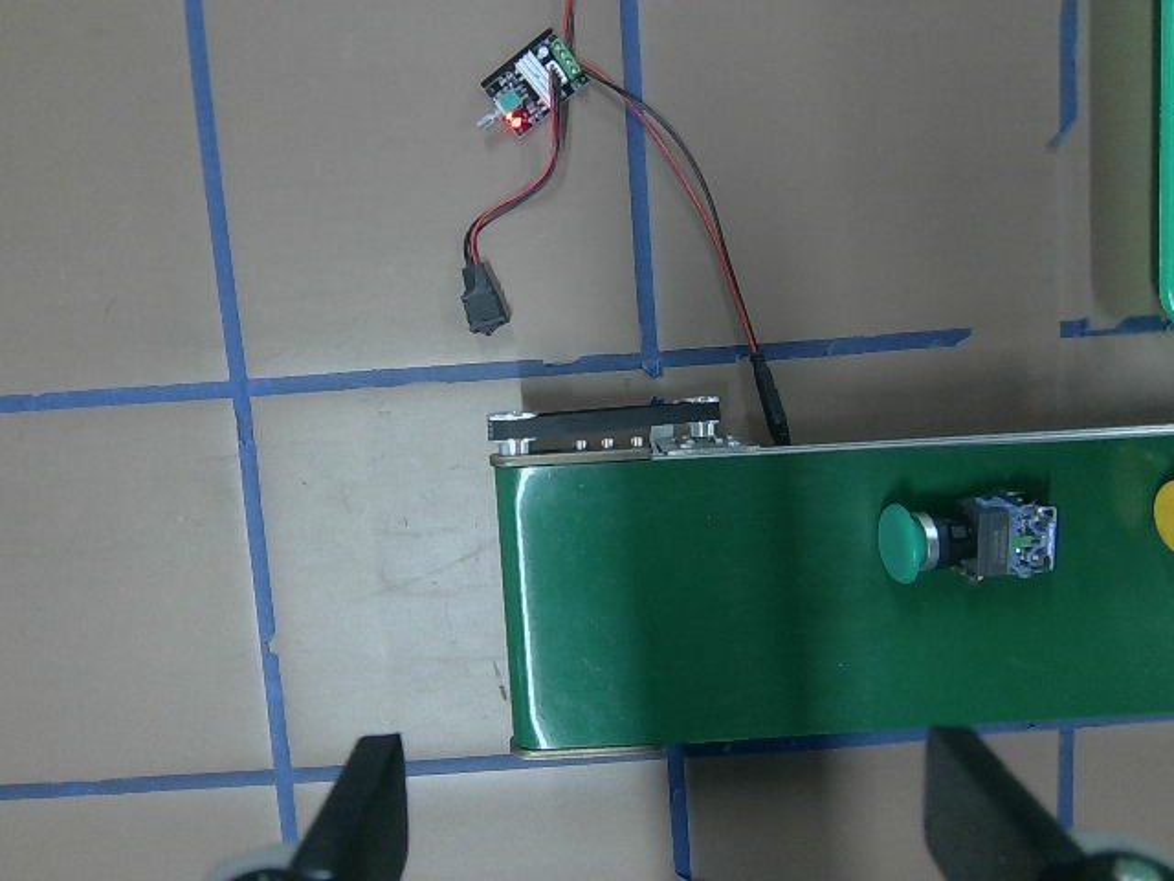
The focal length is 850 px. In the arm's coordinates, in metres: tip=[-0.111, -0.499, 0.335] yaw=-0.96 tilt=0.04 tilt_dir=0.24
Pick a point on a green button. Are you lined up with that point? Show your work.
Green button: pixel (903, 542)
Where the gripper would land: (613, 517)
Offset right in the image ≈ 0.140 m
Offset up in the image ≈ -0.013 m
Image right, in the arm's axes = (cos(yaw), sin(yaw)) = (cos(-0.96), sin(-0.96)) = (0.574, -0.819)
Image up, in the arm's axes = (-sin(yaw), cos(yaw)) = (0.819, 0.574)
Move = offset right × image right + offset up × image up = 0.140 × (0.574, -0.819) + (-0.013) × (0.819, 0.574) = (0.070, -0.122) m
New position = tip + move = (-0.111, -0.499) + (0.070, -0.122) = (-0.041, -0.621) m
Length of the move = √(0.070² + (-0.122)²) = 0.141 m
Lined up (within 0.02 m)? 0.141 ≥ 0.02, so no
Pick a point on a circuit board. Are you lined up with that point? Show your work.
Circuit board: pixel (516, 87)
Where the gripper would land: (613, 517)
Offset right in the image ≈ -0.049 m
Offset up in the image ≈ 0.231 m
Image right, in the arm's axes = (cos(yaw), sin(yaw)) = (cos(-0.96), sin(-0.96)) = (0.574, -0.819)
Image up, in the arm's axes = (-sin(yaw), cos(yaw)) = (0.819, 0.574)
Move = offset right × image right + offset up × image up = -0.049 × (0.574, -0.819) + 0.231 × (0.819, 0.574) = (0.161, 0.173) m
New position = tip + move = (-0.111, -0.499) + (0.161, 0.173) = (0.050, -0.326) m
Length of the move = √(0.161² + 0.173²) = 0.236 m
Lined up (within 0.02 m)? 0.236 ≥ 0.02, so no
